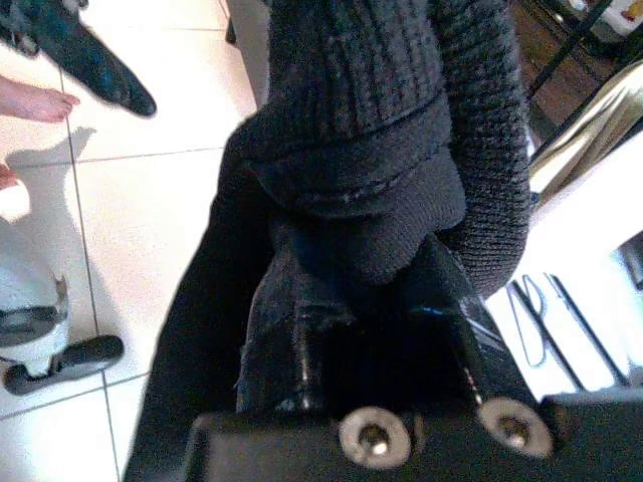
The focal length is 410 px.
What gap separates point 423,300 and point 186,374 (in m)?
0.06

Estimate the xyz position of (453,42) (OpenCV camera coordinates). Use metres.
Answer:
(0.021, -0.031, 0.063)

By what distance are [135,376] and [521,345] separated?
0.88 m

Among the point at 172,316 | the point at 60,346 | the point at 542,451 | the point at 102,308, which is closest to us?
the point at 542,451

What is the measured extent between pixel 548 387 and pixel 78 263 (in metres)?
1.06

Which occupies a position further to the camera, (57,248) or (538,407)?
(57,248)

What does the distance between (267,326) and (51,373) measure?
72.1 cm

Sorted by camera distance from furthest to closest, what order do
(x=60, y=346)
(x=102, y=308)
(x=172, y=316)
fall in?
(x=102, y=308) → (x=60, y=346) → (x=172, y=316)

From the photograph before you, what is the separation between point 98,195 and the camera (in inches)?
32.96

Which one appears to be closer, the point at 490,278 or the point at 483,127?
the point at 483,127

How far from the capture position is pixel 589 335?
1.05m

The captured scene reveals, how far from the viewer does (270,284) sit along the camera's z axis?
6.9 cm

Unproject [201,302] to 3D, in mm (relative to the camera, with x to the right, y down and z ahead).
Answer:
(-28, 15, 92)

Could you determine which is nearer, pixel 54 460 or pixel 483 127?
pixel 483 127

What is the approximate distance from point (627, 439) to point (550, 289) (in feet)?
4.02

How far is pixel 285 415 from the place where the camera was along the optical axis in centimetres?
5.8

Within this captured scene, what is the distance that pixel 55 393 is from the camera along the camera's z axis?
2.121 ft

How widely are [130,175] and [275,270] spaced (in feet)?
3.00

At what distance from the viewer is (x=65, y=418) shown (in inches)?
25.15

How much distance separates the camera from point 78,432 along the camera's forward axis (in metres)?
0.64

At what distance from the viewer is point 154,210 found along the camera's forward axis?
0.85 metres

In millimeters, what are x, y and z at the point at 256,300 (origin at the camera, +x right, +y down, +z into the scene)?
(-12, 12, 72)

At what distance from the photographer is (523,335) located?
101.1 cm
